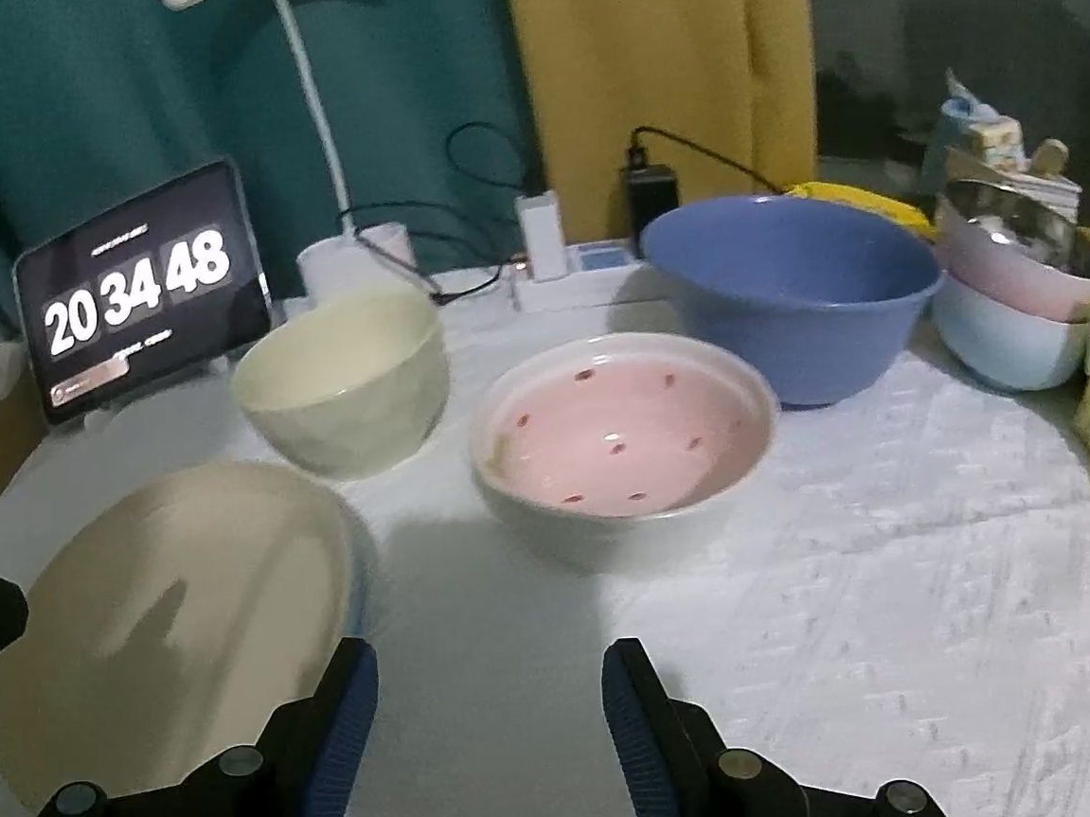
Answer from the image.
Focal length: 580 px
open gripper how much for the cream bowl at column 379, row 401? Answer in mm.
100 millimetres
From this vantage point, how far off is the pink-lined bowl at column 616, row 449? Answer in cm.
27.0 centimetres
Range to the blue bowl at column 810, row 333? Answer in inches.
8.5 inches
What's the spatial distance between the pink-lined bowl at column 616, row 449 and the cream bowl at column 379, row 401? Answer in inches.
4.4 inches
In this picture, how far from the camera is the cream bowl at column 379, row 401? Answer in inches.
10.4 inches
